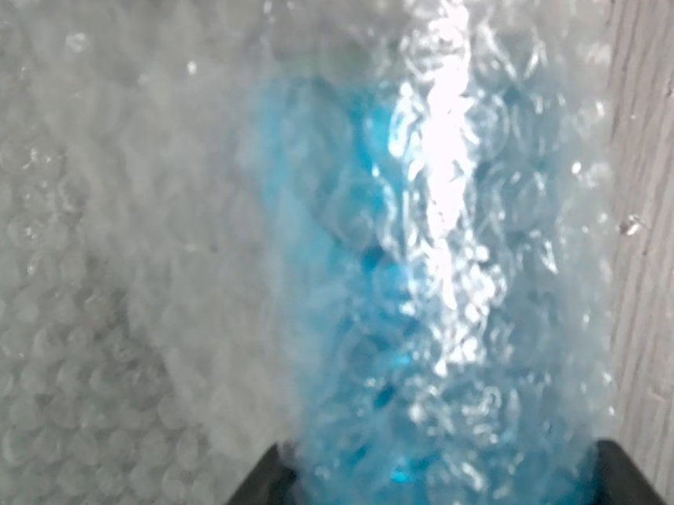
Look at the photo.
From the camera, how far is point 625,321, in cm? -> 11.2 centimetres
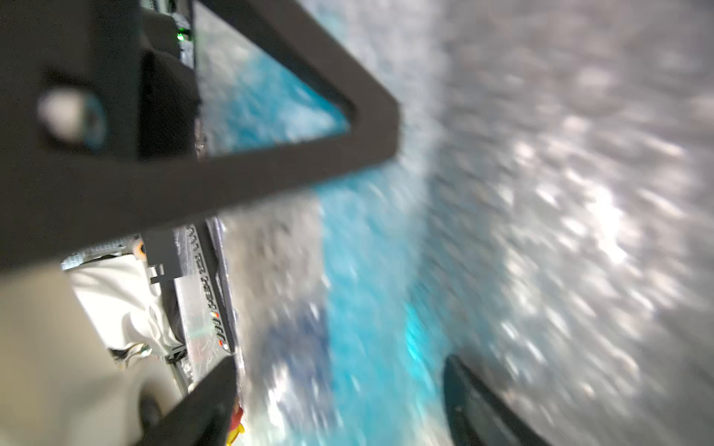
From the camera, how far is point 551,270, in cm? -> 6.7 centimetres
